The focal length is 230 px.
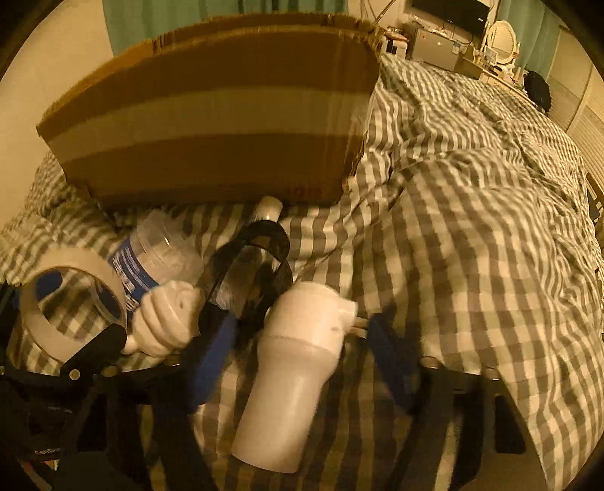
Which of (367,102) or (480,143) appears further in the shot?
(480,143)

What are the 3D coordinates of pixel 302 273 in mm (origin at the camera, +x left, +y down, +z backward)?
(0, 14, -167)

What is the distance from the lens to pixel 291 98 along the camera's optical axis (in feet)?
0.345

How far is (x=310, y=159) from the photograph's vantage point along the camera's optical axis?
147mm

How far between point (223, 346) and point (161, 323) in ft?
0.185

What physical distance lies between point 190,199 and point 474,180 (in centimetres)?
26.2

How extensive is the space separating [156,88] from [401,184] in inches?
8.60

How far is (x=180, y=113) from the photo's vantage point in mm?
105

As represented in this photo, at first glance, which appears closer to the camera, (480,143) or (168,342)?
(168,342)

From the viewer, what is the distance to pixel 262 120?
11.7 centimetres

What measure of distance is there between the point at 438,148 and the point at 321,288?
0.788 ft

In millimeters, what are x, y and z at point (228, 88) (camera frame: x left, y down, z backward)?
(39, -87, -96)

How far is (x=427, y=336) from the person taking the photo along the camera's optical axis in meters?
0.094

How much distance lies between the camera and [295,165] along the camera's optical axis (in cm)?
15.2

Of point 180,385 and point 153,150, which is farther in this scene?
point 153,150

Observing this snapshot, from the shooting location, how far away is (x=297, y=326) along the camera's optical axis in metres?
0.105

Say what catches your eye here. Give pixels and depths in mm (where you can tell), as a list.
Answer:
- checked bed (472, 227): 119 mm
- white bottle (295, 382): 94 mm
- clear bottle (151, 257)

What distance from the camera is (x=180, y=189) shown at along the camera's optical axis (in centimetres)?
16.7
